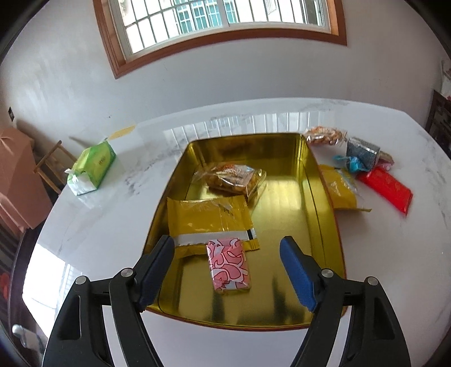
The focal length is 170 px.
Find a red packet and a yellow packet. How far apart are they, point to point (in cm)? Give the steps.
Red packet: at (227, 263), depth ≈ 14.5 cm
Yellow packet: at (196, 222), depth ≈ 18.7 cm
Offset across the image ≈ 4.5 cm
Depth offset = 18.7 − 14.5 = 4.2 cm
Distance = √(offset across the image² + depth offset²) = √(4.5² + 4.2²) = 6.2 cm
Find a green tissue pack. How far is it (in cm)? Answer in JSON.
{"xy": [86, 174], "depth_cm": 30.0}
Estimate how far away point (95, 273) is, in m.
0.19
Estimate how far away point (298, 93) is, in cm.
93.4
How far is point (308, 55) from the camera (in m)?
0.73
